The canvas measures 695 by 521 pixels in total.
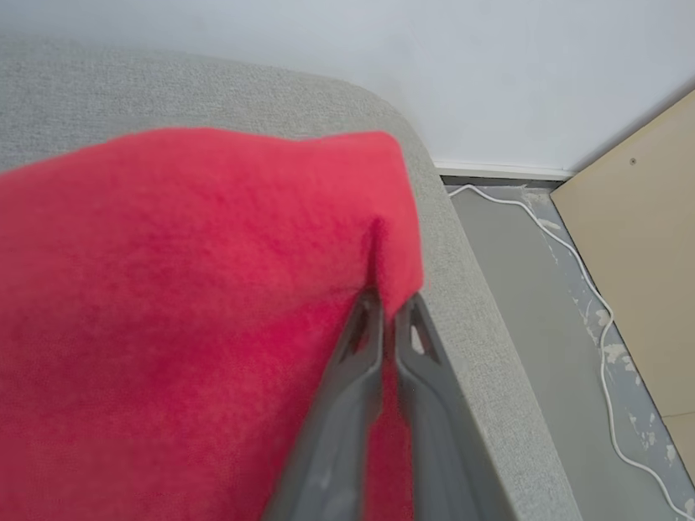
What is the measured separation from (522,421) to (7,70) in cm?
34.4

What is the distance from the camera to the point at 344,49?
440 millimetres

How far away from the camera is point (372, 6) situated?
1.314 feet

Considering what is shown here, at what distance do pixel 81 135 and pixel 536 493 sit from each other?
1.016 feet

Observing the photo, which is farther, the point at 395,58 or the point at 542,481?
the point at 395,58

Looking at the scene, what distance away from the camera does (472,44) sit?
0.464m

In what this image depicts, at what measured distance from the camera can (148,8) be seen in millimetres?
365

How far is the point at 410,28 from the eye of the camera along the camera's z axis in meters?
0.429

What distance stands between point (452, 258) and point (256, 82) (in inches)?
7.35

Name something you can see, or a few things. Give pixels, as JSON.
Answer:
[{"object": "white cable", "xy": [602, 350]}, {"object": "garment", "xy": [117, 333]}]

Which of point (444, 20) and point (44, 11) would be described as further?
point (444, 20)

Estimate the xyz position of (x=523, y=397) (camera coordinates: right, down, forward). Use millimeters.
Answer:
(113, 89, 254)

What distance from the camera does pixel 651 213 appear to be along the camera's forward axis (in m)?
0.663

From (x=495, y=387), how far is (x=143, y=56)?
0.301 m

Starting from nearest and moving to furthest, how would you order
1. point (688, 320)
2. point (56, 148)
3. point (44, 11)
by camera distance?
point (56, 148), point (44, 11), point (688, 320)

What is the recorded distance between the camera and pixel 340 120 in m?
0.312

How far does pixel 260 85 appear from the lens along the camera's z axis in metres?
0.297

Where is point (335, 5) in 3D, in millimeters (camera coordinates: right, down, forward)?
(-12, -245, 393)
